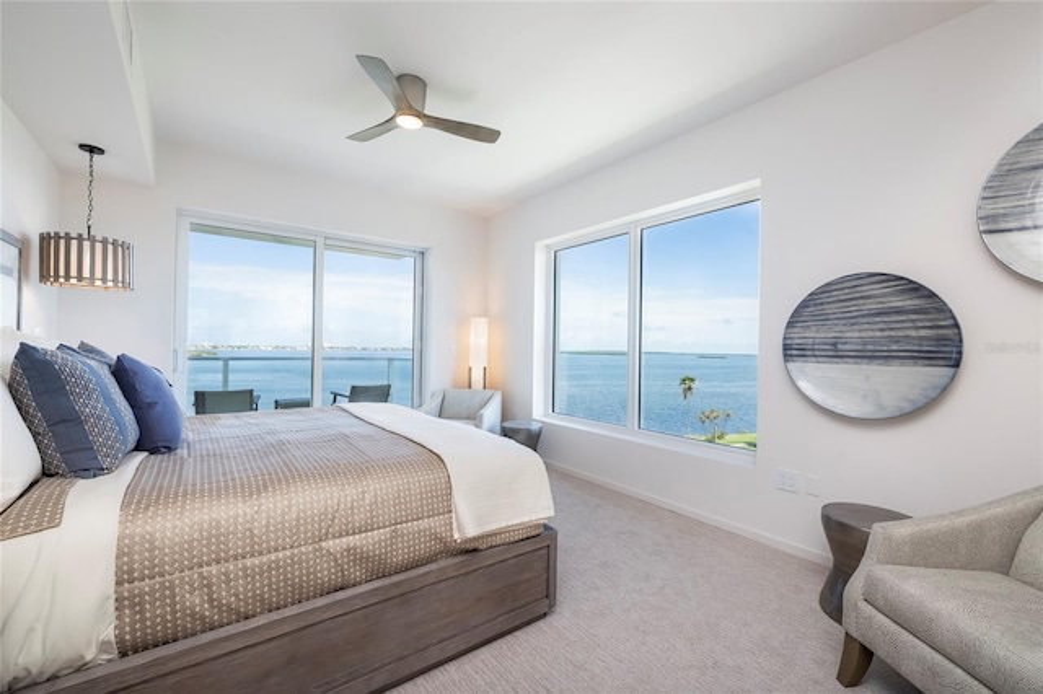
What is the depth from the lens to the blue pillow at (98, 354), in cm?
208.0
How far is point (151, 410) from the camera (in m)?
1.829
